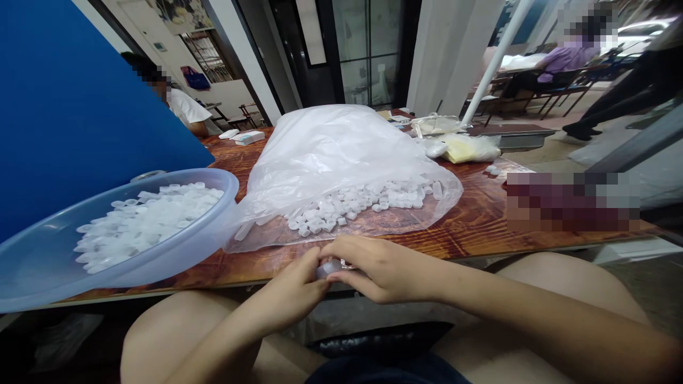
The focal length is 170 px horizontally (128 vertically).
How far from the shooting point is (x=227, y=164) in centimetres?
70.7

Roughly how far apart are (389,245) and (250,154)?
2.614 ft

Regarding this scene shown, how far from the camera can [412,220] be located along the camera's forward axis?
331 mm

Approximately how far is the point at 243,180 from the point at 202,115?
996 mm

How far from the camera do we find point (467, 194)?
37.9 cm

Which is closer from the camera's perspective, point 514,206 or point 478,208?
point 478,208

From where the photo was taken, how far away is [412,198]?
36.8 cm

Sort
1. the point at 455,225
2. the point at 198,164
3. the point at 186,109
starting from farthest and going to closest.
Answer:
the point at 186,109, the point at 198,164, the point at 455,225

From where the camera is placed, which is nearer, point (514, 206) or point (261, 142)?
point (514, 206)

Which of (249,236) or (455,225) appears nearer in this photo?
(455,225)

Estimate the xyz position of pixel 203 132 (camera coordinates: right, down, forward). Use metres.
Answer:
(-0.938, -0.560, 1.145)

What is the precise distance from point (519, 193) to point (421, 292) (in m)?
0.42

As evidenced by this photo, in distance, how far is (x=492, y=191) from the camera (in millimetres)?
376

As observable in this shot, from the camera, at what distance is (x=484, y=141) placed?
0.45 m

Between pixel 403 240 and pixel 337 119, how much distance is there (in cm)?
59.5

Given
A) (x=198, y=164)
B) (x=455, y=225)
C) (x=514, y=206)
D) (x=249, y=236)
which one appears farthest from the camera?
(x=198, y=164)

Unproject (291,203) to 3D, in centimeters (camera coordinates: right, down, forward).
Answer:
(-8.2, 2.2, 28.6)

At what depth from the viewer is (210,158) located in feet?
2.30

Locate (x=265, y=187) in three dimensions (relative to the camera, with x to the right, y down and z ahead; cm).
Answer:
(-14.9, -1.7, 33.3)

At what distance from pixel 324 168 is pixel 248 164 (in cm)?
42.7

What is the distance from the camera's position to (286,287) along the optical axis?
18.1 cm

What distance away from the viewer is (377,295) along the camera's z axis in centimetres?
16.4

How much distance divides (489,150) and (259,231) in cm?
63.1
